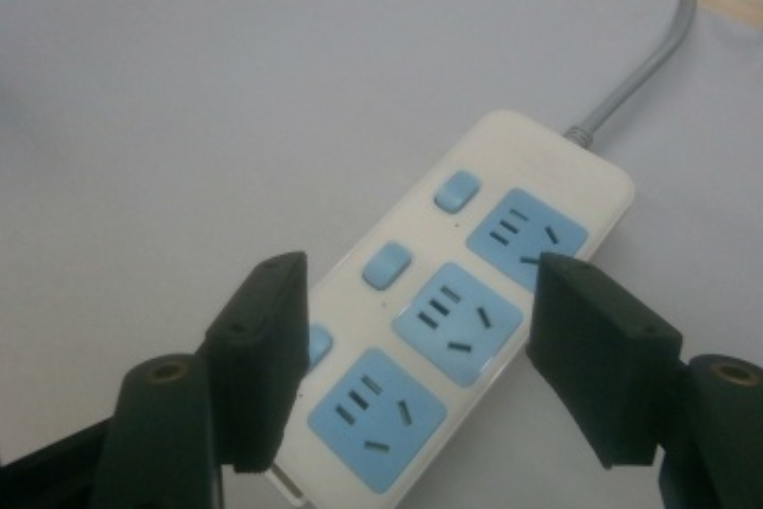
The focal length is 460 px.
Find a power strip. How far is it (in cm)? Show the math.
Pixel: (420, 304)
Edge pixels: (350, 253), (500, 371)
Apparent size = sqrt((500 - 350)^2 + (371 - 253)^2) = 191 px
Actual size: about 6.9 cm
Distance from the camera = focal length * actual size / apparent size = 460 * 6.9 / 191 = 16.6 cm
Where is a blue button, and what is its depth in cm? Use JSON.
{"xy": [458, 191], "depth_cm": 18.5}
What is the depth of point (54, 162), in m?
0.250
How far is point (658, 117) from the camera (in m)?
0.233
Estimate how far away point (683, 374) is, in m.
0.069
